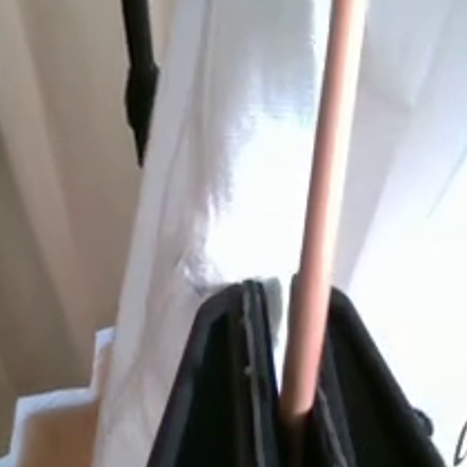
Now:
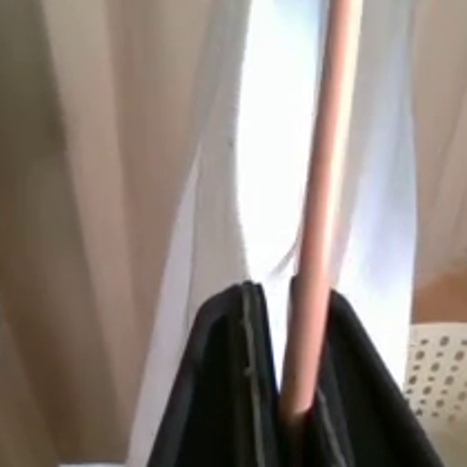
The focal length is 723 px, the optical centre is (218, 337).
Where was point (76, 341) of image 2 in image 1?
[11, 264]
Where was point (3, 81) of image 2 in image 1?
out of view
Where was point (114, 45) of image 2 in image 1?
out of view
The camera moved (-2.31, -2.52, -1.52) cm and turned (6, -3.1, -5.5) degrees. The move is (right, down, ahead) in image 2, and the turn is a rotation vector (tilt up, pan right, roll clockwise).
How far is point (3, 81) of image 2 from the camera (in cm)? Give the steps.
Same point in image 1: out of view, so can't triangulate
Estimated depth: about 68.2 cm
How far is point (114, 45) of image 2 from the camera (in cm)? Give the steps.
Same point in image 1: out of view, so can't triangulate
Estimated depth: about 72.2 cm
